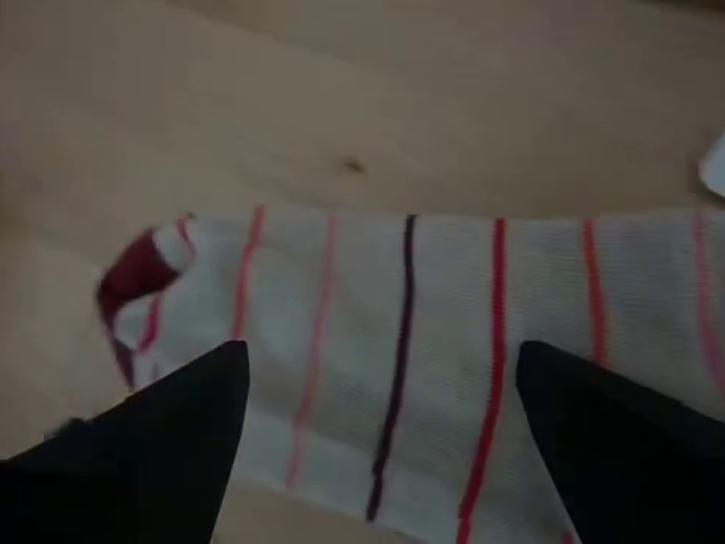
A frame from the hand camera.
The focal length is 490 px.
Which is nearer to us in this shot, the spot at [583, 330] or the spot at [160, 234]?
The spot at [583, 330] is nearer the lens.
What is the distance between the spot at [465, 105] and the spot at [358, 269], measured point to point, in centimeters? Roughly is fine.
About 5 centimetres.
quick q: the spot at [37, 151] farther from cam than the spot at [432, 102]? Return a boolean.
True
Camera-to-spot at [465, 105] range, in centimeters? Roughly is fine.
About 13 centimetres from the camera.
